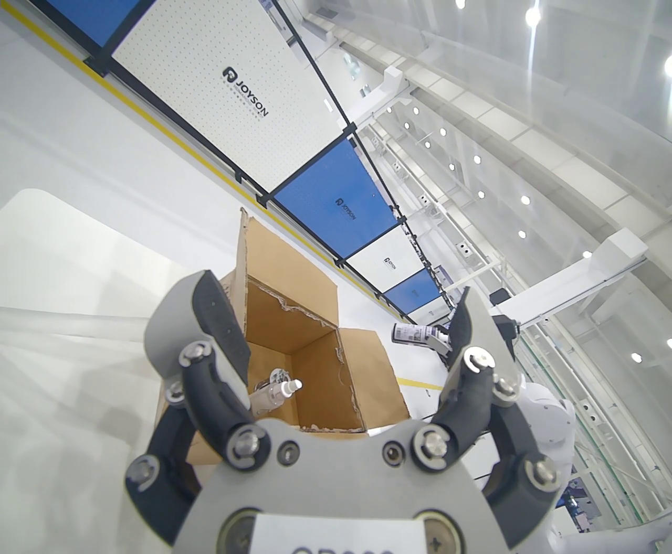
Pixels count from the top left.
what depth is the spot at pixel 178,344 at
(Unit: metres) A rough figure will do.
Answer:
I'd say 0.08 metres.
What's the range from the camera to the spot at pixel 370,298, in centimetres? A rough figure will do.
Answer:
Approximately 400 centimetres.
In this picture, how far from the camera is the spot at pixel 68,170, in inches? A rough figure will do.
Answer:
It's roughly 42 inches from the lens.
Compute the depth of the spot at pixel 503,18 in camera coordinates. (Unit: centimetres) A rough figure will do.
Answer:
336 centimetres, roughly.
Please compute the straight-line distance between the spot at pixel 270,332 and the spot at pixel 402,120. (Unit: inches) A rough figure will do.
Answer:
Straight line: 294 inches.
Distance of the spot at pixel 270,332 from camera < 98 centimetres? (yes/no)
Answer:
Yes.
